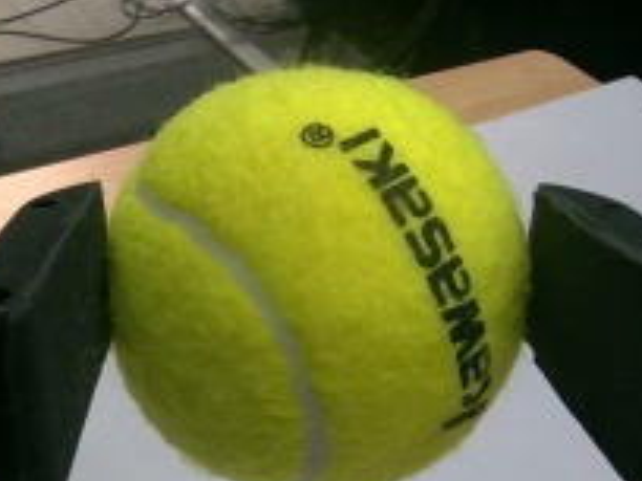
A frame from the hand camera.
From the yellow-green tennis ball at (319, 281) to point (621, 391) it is 0.037m.
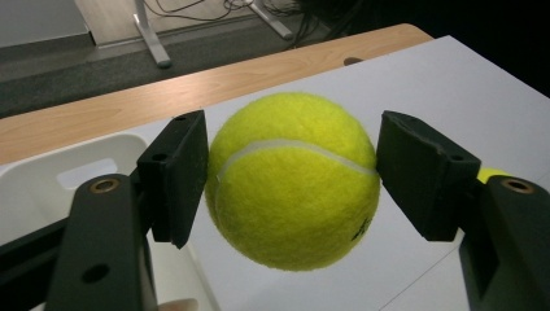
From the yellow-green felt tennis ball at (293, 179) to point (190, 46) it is 1.771m.
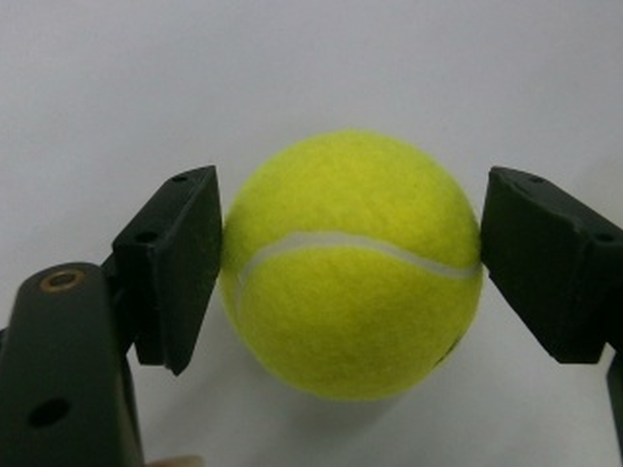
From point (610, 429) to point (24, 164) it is 0.216m.
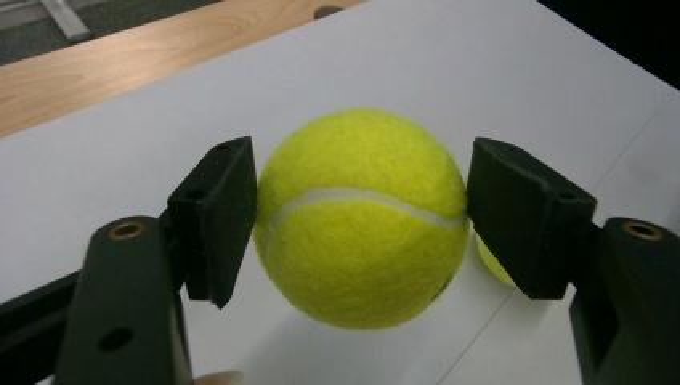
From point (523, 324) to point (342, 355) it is 0.121m.
